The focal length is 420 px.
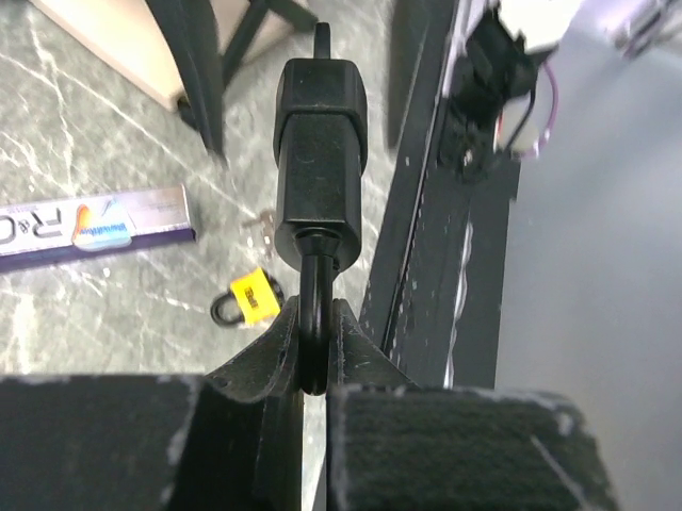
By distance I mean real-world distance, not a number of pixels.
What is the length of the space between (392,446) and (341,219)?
7.6 centimetres

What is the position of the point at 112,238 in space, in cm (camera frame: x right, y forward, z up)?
(-21.1, 38.5, 1.8)

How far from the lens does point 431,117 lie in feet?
1.84

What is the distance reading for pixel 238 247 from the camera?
0.44 meters

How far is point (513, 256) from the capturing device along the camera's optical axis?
500mm

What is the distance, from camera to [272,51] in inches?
21.45

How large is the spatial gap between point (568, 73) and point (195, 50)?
0.67m

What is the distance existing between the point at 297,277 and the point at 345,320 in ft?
1.07

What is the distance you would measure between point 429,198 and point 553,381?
249 millimetres

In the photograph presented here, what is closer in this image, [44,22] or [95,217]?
[95,217]

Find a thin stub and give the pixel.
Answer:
[322, 36]

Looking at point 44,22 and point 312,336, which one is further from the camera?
point 44,22

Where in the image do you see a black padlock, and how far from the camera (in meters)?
[322, 149], 0.109 meters

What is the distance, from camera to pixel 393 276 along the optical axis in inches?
18.44

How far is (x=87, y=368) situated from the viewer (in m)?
0.37

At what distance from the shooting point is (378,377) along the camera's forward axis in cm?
8.1

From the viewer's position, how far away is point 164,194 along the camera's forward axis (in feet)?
1.32

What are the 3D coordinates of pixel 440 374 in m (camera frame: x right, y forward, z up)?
(0.105, 0.432, -0.120)
